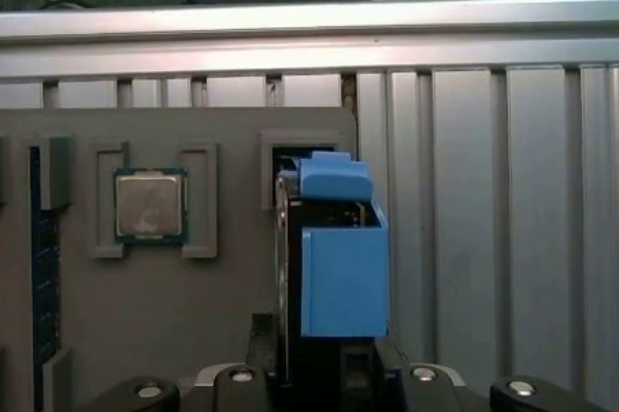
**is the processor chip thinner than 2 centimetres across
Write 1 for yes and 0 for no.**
0

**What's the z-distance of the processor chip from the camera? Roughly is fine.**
approximately 27 centimetres

